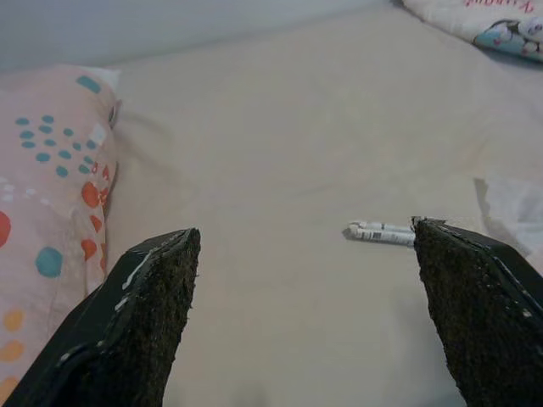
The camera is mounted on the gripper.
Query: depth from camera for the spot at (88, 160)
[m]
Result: I'd say 0.452 meters.
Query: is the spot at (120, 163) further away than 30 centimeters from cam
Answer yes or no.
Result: yes
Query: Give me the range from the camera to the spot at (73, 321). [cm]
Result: About 6.1 centimeters.
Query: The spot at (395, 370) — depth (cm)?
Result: 34.2 centimeters from the camera.
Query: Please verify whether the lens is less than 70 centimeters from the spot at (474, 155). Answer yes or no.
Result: yes
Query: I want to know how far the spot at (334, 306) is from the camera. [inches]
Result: 15.3 inches from the camera.
